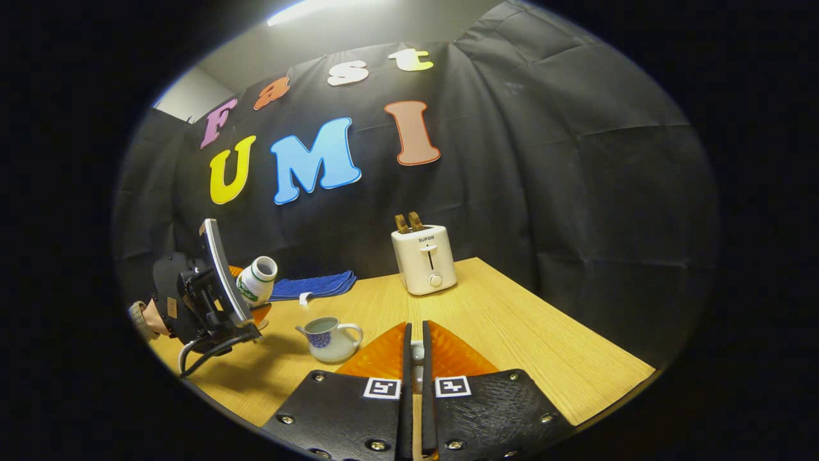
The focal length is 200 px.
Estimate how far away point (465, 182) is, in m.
0.674
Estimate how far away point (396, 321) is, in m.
0.342
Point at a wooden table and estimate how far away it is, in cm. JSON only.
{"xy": [524, 339], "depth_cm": 20.7}
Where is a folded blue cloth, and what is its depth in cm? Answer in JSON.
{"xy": [313, 285], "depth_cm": 57.5}
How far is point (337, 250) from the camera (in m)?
0.666
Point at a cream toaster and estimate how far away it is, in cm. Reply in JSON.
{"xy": [424, 258], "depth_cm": 43.3}
